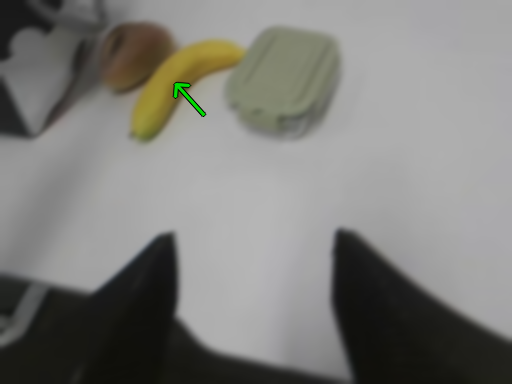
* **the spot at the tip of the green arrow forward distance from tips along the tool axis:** 392 mm
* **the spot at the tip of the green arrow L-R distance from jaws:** 88 mm left
